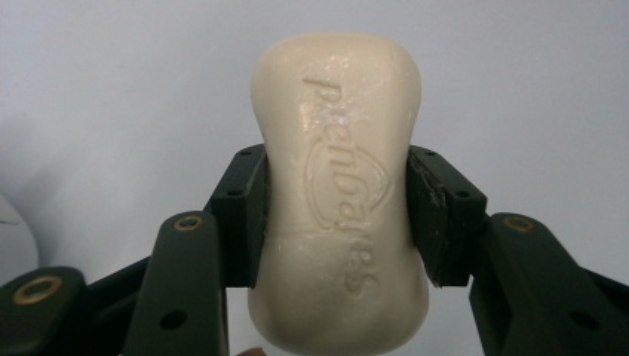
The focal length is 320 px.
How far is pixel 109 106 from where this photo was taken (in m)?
0.20

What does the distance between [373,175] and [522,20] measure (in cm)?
20.1

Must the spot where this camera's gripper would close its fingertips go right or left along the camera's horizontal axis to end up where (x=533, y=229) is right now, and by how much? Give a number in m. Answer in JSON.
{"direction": "right", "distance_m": 0.043}

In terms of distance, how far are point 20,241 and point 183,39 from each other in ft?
0.46

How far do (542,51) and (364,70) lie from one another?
0.617 ft

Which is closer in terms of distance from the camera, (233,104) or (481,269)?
(481,269)

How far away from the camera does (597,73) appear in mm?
199

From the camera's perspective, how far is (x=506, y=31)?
20.3cm

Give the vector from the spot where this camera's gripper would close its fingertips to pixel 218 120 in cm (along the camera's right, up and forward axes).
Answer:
(-6.3, 3.0, 8.7)

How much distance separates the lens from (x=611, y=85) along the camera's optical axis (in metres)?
0.20

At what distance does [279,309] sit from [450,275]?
4.2cm

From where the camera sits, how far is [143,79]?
7.86 inches

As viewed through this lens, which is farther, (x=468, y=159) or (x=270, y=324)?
(x=468, y=159)

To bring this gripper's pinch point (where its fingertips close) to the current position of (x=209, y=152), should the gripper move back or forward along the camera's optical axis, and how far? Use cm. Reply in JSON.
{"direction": "forward", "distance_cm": 8.3}

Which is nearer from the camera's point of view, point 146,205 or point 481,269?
point 481,269

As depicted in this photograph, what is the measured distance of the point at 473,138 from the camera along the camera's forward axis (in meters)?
0.19

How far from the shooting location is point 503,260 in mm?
63

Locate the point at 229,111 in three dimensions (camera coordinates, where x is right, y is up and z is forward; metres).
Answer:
(-0.052, 0.040, 0.195)

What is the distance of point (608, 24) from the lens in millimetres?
204

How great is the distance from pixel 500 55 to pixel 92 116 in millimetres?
256

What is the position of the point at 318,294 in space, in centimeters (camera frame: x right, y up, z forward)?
(0.1, -2.8, 7.7)

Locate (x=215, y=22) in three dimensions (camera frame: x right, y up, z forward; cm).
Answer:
(-6.4, 10.0, 20.6)

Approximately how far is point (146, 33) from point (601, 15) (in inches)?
11.51

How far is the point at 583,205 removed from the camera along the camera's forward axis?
0.18 meters

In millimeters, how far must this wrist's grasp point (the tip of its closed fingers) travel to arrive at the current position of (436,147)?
107
